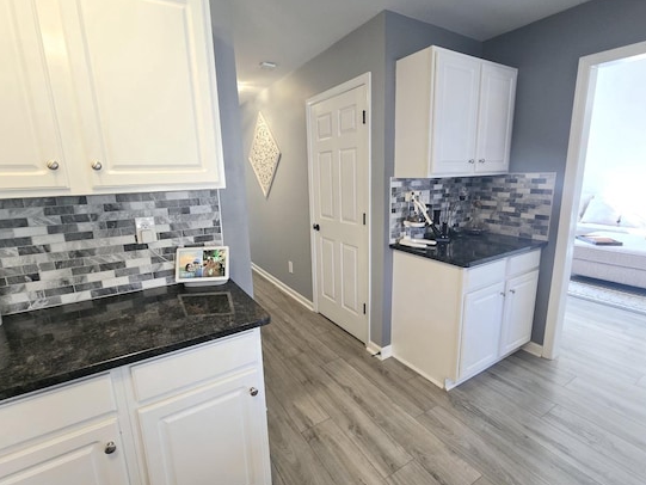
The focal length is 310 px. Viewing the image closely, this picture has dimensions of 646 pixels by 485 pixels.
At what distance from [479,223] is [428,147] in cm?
114

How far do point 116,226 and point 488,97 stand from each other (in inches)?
95.7

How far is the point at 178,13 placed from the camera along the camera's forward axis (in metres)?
1.16

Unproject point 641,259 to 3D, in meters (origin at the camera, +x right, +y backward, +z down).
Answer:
(3.46, -3.30, 0.19)

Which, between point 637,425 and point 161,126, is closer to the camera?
point 161,126

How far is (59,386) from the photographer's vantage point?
90 cm

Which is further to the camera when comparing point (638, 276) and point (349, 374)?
point (638, 276)

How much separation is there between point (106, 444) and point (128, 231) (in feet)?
2.78

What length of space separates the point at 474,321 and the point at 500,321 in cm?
33

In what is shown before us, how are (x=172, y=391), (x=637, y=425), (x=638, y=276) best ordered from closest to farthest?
(x=172, y=391)
(x=637, y=425)
(x=638, y=276)

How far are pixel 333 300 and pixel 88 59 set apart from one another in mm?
2445

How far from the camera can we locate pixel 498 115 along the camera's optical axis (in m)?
2.26

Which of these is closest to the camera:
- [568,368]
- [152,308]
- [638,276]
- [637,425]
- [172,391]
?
[172,391]

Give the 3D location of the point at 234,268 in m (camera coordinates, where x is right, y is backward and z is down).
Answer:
(-0.48, -1.73, 0.14)

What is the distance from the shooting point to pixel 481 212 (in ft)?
8.88

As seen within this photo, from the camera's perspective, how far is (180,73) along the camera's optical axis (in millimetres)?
1189

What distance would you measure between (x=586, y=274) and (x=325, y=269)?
331 cm

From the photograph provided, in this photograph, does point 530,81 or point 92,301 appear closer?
point 92,301

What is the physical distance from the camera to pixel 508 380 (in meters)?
2.14

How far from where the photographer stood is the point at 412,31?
7.03 ft

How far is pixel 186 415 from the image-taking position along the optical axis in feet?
3.62

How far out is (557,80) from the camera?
2117 mm

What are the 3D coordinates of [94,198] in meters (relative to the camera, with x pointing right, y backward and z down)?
(-0.98, -1.37, -0.19)
